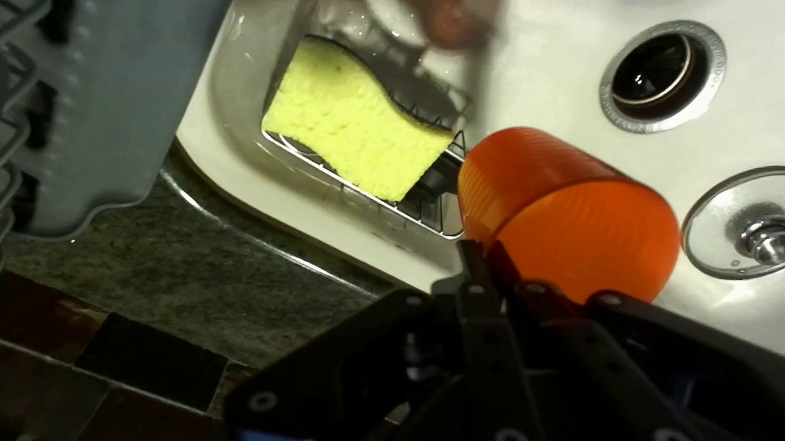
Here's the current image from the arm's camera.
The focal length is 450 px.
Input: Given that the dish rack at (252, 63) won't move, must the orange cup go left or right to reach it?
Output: left
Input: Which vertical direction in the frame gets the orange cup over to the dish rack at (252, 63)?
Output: up
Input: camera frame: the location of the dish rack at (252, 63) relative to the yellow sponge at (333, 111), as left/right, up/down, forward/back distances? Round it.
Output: left by 0.07 m, up by 0.04 m and forward by 0.04 m
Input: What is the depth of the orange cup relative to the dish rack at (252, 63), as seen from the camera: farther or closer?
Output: closer
